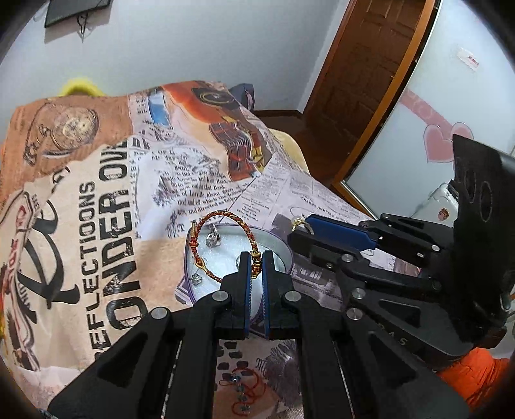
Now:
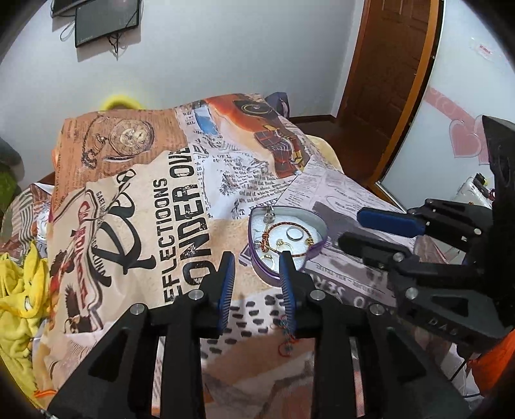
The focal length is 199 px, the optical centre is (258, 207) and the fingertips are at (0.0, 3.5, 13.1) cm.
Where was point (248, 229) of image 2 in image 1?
[185, 254]
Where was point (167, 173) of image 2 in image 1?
[96, 175]
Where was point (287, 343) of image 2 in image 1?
[242, 403]
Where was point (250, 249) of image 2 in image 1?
[187, 282]
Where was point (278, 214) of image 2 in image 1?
[224, 233]
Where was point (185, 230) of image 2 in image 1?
[109, 254]
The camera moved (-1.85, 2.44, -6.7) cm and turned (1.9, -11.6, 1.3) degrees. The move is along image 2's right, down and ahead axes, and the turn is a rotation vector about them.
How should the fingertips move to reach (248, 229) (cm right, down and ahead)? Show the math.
Match in image 1: (185, 254)
Lens distortion: too large to triangulate
Depth ≈ 22.9 cm
Right of the camera = (x − centre x) × depth / focal length = (248 − 258) × 22.9 / 199 = -1.2 cm
Down from the camera = (y − centre y) × depth / focal length = (229 − 207) × 22.9 / 199 = 2.5 cm
From the fingertips = (right, down, depth) − fingertips = (-1.2, 2.5, 22.9) − (0.0, 3.5, 13.1) = (-1.2, -1.0, 9.8) cm
Between the fingers? no
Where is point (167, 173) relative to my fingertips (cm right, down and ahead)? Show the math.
Match in image 1: (96, 175)
Lens distortion: too large to triangulate
Depth ≈ 29.2 cm
Right of the camera ≈ -14.5 cm
Down from the camera ≈ -5.4 cm
From the fingertips = (right, down, depth) − fingertips = (-14.5, -5.4, 29.2) − (0.0, 3.5, 13.1) = (-14.5, -8.9, 16.1) cm
Between the fingers? no
